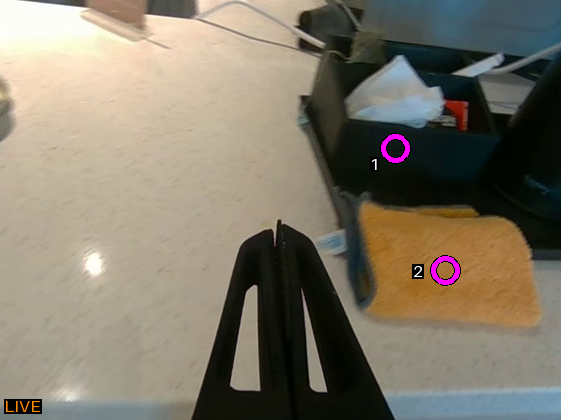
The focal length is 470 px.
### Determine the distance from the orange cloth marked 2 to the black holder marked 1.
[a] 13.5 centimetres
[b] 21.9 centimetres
a

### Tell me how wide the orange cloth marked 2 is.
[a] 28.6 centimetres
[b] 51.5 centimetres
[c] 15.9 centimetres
c

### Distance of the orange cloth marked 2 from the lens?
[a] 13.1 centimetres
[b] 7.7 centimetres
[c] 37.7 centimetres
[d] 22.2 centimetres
c

